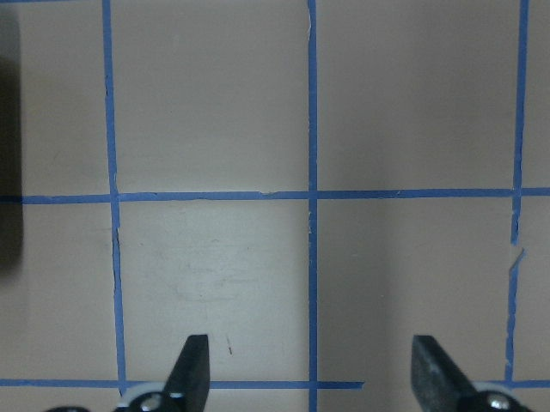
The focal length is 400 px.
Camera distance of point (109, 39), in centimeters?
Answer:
Somewhere near 46.9 cm.
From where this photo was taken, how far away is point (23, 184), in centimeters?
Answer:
Point (23, 184) sits about 48.4 cm away.
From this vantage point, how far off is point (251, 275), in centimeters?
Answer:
About 48.7 cm from the camera.
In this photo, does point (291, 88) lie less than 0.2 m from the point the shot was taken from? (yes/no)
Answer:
no
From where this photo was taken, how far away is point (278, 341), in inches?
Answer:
Its depth is about 19.4 in.
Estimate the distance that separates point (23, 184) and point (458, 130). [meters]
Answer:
Just about 0.526 m.
